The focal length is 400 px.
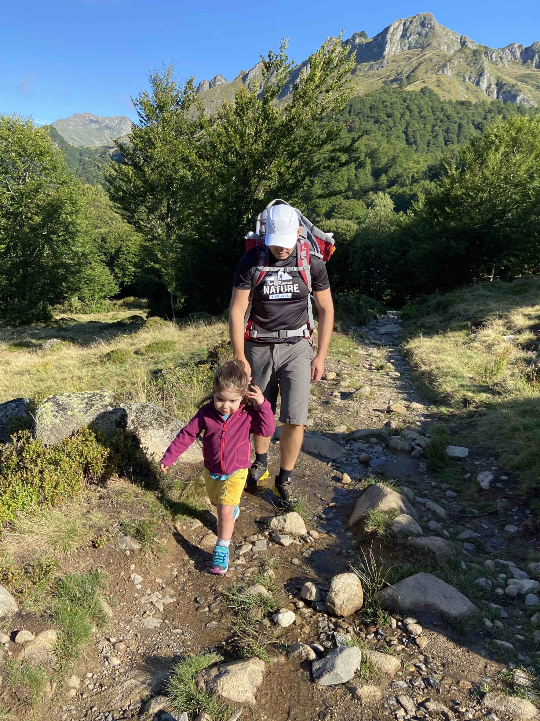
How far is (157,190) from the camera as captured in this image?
23.3 m

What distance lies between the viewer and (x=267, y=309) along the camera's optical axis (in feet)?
10.8

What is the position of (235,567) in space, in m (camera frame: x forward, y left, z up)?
(2.96, 0.25, -1.52)

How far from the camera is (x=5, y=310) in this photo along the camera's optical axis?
29897mm

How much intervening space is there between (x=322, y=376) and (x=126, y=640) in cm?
650

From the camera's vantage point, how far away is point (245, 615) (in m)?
2.48

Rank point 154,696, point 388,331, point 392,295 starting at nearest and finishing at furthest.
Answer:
point 154,696 → point 388,331 → point 392,295

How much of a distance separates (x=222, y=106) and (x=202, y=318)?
29.0 feet

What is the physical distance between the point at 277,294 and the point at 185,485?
1.94 metres

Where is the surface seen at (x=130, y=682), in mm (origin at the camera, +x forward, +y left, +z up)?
(2068, 725, -1667)

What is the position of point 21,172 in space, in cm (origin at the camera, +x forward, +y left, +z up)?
(2613, 1612, 1215)

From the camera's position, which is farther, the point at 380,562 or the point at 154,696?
the point at 380,562

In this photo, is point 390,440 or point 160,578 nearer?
point 160,578

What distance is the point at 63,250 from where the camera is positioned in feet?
89.1

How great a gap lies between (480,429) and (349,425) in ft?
5.96

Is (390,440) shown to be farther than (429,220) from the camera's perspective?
No

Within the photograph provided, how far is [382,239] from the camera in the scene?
2976cm

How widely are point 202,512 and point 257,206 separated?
1514cm

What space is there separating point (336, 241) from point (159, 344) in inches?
840

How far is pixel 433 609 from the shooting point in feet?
8.08

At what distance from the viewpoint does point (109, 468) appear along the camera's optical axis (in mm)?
3552

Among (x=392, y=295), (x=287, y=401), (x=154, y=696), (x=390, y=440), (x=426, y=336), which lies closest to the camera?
(x=154, y=696)

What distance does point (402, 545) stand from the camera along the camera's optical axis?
3.09m
